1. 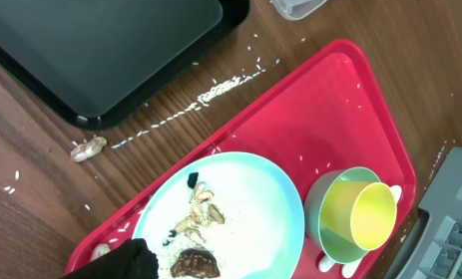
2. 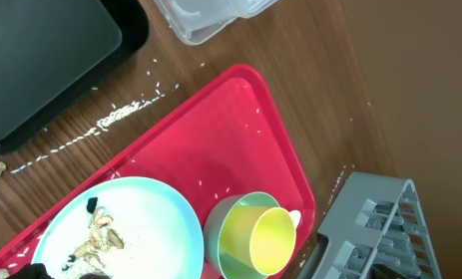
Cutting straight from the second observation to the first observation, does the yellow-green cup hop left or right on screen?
right
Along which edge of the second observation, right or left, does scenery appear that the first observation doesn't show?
right
